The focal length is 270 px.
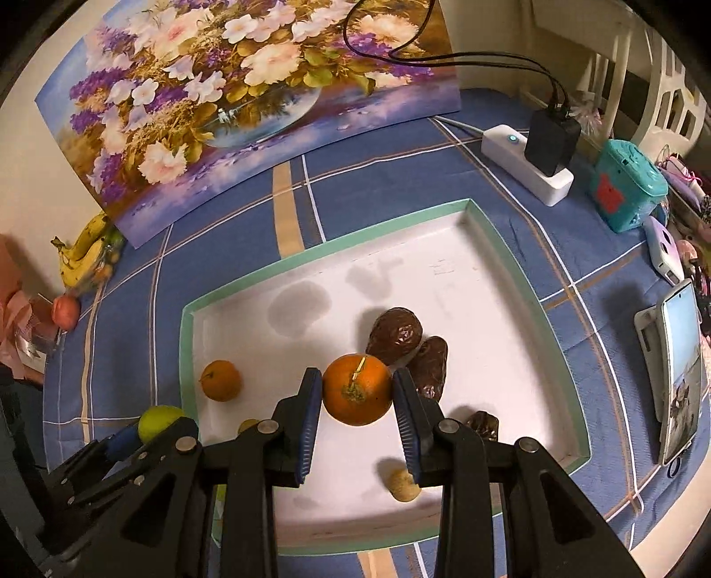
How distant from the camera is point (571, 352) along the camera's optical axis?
0.165 meters

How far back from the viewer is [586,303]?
0.174m

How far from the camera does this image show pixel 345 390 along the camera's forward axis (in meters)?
0.115

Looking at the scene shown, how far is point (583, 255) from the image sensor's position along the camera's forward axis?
0.620ft

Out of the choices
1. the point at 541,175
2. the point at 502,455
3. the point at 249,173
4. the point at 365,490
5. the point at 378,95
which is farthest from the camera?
the point at 249,173

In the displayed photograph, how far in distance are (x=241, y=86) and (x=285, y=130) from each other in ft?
0.291

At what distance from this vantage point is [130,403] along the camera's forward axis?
0.783 feet

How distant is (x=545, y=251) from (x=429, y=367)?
15.7cm

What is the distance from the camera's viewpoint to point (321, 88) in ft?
0.863

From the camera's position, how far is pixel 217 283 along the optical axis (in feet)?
0.874

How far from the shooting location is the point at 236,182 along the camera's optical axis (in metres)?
0.338

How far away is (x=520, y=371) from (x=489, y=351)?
0.030 meters

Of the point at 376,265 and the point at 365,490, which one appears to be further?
the point at 376,265

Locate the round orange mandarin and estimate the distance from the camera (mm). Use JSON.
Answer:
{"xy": [357, 389], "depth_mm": 115}

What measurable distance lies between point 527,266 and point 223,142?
0.383 m

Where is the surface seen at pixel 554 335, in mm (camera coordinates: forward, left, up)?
(148, -136, -21)

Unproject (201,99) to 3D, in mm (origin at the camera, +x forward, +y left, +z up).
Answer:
(231, 193, 261)

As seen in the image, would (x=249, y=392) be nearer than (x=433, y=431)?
No
